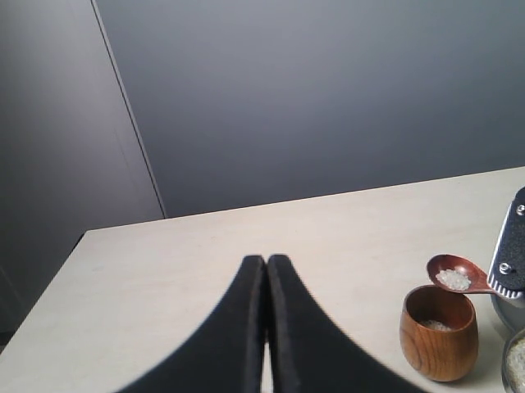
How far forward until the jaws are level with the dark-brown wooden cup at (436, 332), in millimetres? That'd be 205 mm.
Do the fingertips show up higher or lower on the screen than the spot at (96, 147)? The fingertips are lower in the picture.
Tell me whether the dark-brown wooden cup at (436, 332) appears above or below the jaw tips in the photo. In the photo, the dark-brown wooden cup at (436, 332) is below the jaw tips.
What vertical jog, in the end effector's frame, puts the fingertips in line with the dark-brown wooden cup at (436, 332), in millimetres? You'd move 196 mm down.
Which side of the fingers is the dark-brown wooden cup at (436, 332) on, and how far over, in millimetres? From here, 162 mm right.
